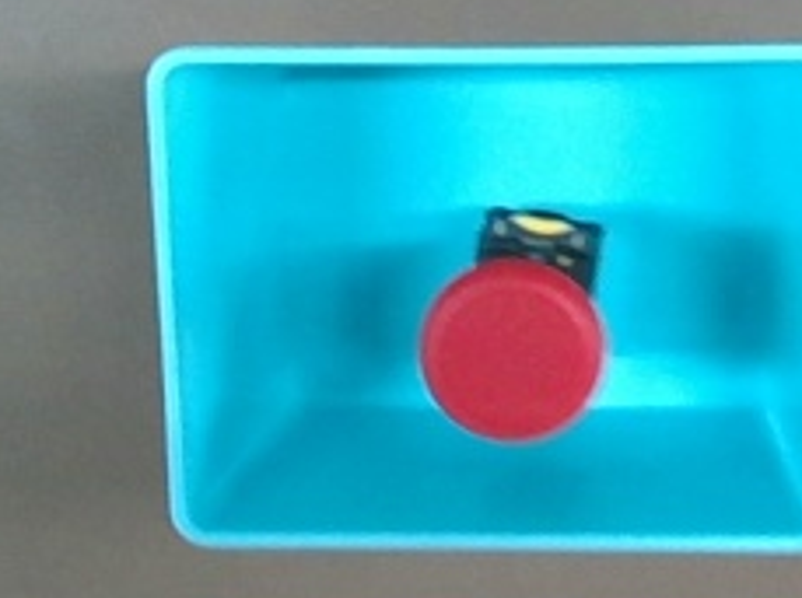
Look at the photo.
- Looking at the picture, what's the actual width of the red cap located at (509, 337)?
a) 3.7 centimeters
b) 5.8 centimeters
- a
